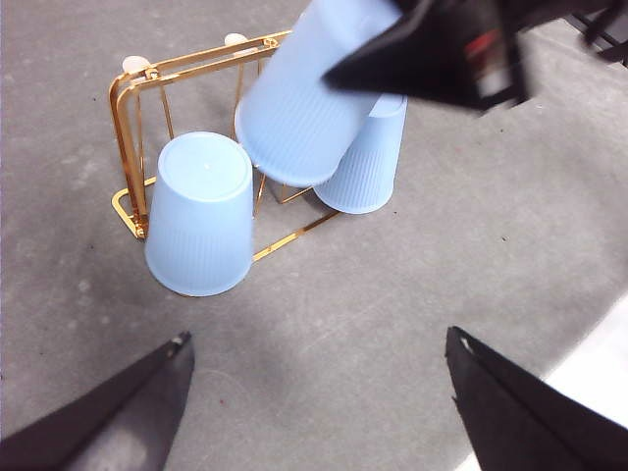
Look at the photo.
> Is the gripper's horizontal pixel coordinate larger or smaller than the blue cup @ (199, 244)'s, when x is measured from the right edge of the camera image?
Smaller
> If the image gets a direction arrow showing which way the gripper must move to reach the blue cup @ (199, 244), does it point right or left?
Left
